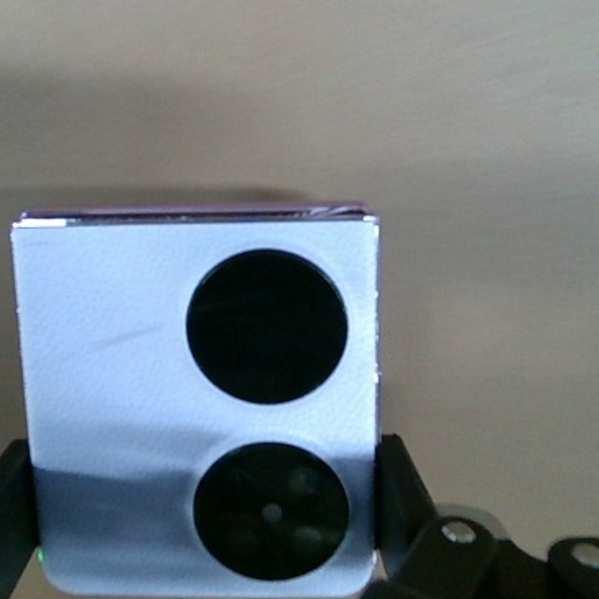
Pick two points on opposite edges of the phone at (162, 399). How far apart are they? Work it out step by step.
True size ≈ 7.2 cm
Endpoints: (25, 399), (377, 399)
Apparent size = 377 - 25 = 352 px
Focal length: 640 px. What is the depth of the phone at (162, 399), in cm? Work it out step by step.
Distance from the camera = focal length · true size / apparent size = 640 · 7.2 / 352 = 13.1 cm
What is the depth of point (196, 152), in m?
0.159
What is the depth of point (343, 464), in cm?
12.8
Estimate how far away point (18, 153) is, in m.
0.161
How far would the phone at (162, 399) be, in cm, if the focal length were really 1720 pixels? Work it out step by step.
Distance from the camera = focal length · true size / apparent size = 1720 · 7.2 / 352 = 35.2 cm
